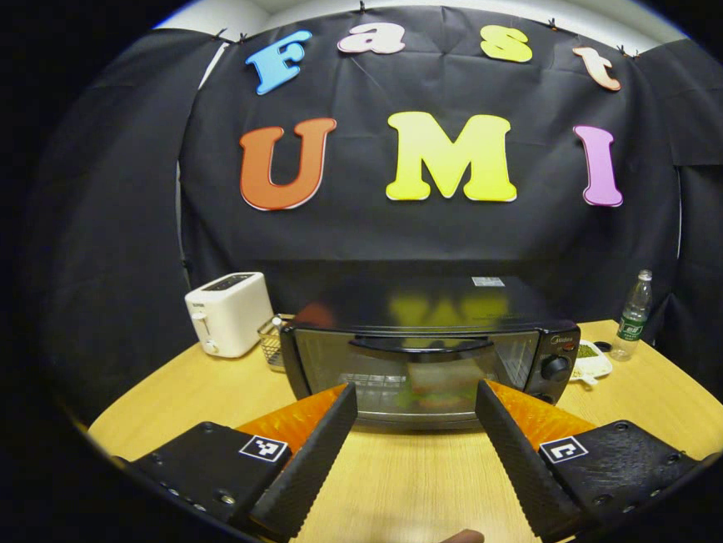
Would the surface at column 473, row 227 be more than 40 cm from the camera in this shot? Yes
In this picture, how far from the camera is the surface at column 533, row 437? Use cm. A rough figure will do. 7
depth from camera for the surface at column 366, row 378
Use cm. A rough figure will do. 26
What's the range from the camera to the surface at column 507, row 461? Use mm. 67
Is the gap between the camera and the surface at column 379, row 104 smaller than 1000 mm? Yes
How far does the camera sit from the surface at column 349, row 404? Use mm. 129
